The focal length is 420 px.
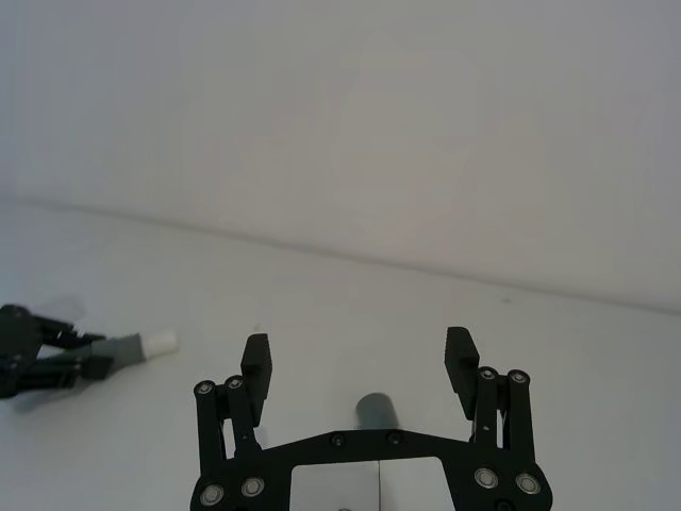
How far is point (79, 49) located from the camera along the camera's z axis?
50.4 cm

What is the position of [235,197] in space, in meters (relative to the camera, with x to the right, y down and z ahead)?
(-0.146, -0.079, 0.570)

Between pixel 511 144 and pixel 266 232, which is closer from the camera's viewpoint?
pixel 511 144

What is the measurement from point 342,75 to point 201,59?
16.8 centimetres

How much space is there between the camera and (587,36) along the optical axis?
37.2cm

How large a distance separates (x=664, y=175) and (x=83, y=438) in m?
0.547

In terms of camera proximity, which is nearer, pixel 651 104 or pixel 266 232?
pixel 651 104

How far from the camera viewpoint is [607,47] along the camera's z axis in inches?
14.64

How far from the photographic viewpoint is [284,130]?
0.500 meters

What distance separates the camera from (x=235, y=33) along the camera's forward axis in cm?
45.5

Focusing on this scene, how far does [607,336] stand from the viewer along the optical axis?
38.4cm

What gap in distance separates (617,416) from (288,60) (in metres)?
0.451

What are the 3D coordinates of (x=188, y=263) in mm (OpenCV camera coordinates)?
(-185, 9, 504)

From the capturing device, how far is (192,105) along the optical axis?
0.511 metres

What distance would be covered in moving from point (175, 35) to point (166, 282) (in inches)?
11.03

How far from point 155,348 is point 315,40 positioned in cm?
34.1

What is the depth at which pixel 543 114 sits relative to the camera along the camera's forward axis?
16.19 inches

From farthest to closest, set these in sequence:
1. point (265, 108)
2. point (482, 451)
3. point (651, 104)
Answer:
point (265, 108), point (651, 104), point (482, 451)

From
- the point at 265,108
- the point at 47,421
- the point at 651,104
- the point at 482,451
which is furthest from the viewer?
the point at 265,108

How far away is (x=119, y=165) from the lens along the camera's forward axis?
58.2 centimetres

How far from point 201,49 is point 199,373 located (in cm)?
35.9

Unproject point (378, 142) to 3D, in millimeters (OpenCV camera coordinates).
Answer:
(41, -129, 475)

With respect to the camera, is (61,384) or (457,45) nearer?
(61,384)
